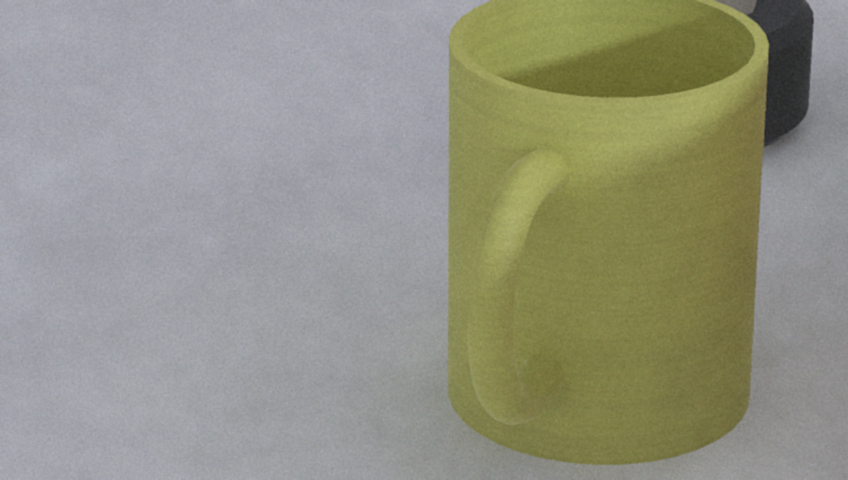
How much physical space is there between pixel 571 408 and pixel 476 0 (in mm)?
294

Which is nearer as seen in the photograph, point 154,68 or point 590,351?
point 590,351

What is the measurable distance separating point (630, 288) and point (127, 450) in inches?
4.86

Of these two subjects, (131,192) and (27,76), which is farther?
(27,76)

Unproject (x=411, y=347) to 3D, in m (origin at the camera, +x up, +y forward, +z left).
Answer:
(-0.027, 0.736, 0.003)

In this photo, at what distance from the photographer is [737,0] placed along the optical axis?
83.5 cm

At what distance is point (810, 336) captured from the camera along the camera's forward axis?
74.1 cm

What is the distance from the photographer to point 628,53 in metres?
0.713

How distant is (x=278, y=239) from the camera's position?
79.1 centimetres

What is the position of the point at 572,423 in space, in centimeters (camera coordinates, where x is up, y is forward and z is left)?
(-4.2, 68.0, -3.4)

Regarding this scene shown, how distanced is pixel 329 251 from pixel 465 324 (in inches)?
4.00

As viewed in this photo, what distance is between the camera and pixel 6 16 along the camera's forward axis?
93.6cm

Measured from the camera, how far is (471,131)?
66.7 centimetres

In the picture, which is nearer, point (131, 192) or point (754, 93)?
point (754, 93)

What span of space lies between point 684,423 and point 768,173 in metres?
0.161

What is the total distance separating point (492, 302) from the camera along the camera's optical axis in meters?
0.632

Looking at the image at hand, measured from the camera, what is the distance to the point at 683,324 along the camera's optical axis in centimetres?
67.2
